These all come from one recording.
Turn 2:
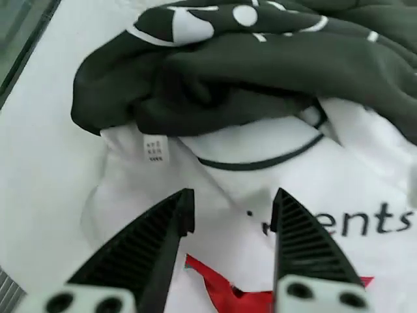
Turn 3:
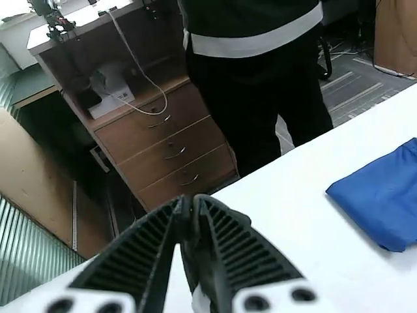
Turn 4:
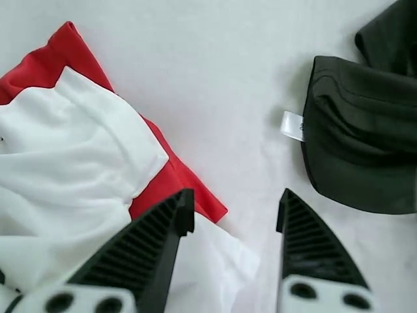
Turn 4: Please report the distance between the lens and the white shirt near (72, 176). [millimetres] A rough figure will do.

Somewhere near 149 millimetres.

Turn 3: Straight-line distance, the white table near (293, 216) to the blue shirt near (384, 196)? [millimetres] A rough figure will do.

Roughly 136 millimetres in a straight line.

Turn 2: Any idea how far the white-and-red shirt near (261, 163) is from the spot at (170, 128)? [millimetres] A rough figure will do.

They're about 47 millimetres apart.

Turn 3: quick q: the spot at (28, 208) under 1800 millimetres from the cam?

Yes

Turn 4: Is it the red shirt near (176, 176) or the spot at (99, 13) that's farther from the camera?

The farther one is the spot at (99, 13).

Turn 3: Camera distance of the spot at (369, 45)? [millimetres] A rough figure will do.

Roughly 2224 millimetres from the viewpoint.

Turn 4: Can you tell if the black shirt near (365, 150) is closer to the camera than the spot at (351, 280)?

No

